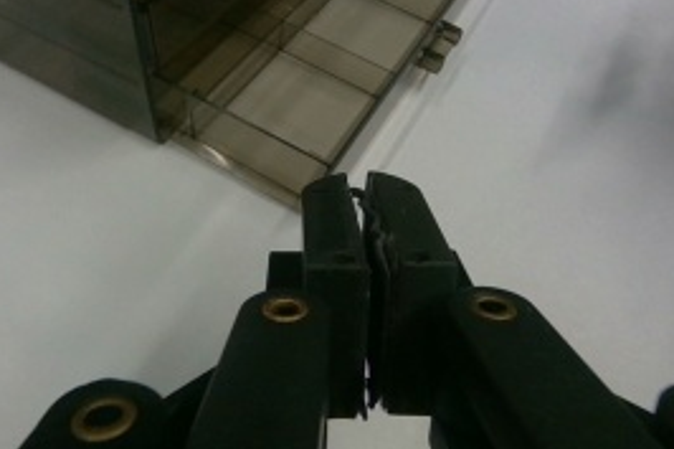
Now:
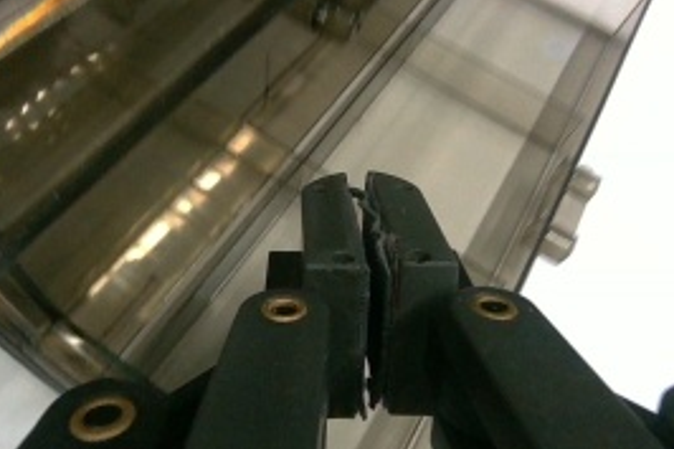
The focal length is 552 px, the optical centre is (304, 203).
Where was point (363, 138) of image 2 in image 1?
[321, 23]
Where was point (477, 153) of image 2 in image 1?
[393, 30]
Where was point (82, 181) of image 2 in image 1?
out of view
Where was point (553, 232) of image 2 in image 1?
[432, 56]
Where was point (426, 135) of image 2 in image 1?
[361, 22]
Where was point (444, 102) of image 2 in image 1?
[373, 4]
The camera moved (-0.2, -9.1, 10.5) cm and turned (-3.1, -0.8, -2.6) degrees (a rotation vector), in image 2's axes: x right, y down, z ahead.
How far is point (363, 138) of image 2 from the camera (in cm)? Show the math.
Same point in image 1: (321, 23)
Lens distortion: small
Without the rotation = (321, 23) rotated by (3.1, 0.8, 2.6) degrees = (338, -10)
Disparity in y = -10 - 138 = -148 px
Pixels from centre = -10 - 203 = -213 px
Depth = (focal length · move down - pixels from centre · move ahead) / disparity = (552 · (-9.1) - (-213) · 10.5) / (-148) = (-5023.2 - (-2236.5)) / (-148) = -2786.7 / (-148) = 18.8 cm
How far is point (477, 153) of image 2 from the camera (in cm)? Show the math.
Same point in image 1: (393, 30)
Lens distortion: small
Without the rotation = (393, 30) rotated by (3.1, 0.8, 2.6) degrees = (411, 1)
Disparity in y = 1 - 153 = -152 px
Pixels from centre = 1 - 203 = -202 px
Depth = (focal length · move down - pixels from centre · move ahead) / disparity = (552 · (-9.1) - (-202) · 10.5) / (-152) = (-5023.2 - (-2121)) / (-152) = -2902.2 / (-152) = 19.1 cm
